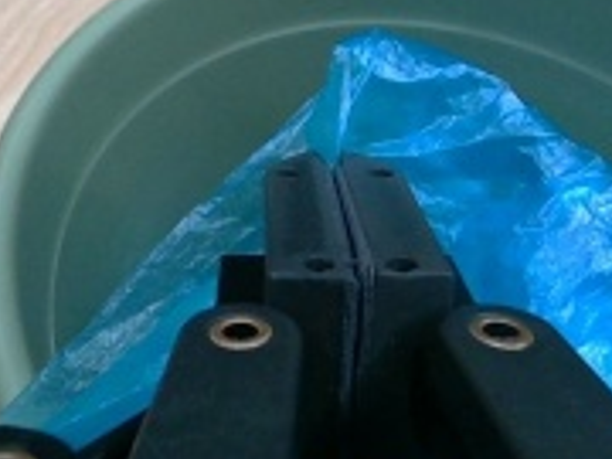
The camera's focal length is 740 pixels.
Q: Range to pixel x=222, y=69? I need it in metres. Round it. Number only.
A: 0.22
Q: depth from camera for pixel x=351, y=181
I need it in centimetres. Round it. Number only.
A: 11
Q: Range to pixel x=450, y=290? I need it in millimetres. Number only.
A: 83
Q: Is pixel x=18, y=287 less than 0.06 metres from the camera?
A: no
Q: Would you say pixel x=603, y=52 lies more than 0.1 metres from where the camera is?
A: yes
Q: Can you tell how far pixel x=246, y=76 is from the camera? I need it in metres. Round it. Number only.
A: 0.23
